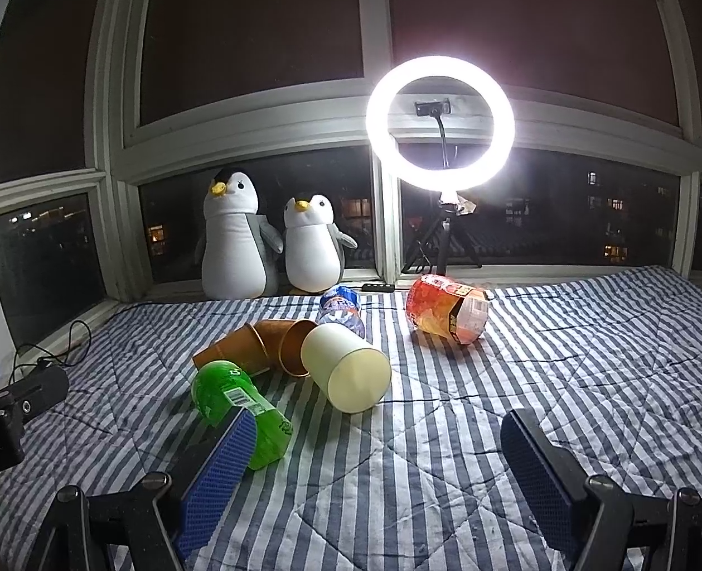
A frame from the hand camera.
What's the range from the camera to the spot at (564,177)?
68.9cm
Nearer to camera: the spot at (216,208), or the spot at (395,383)?
the spot at (395,383)
From where this photo was taken, how far away is the spot at (429,253)?
71.0cm
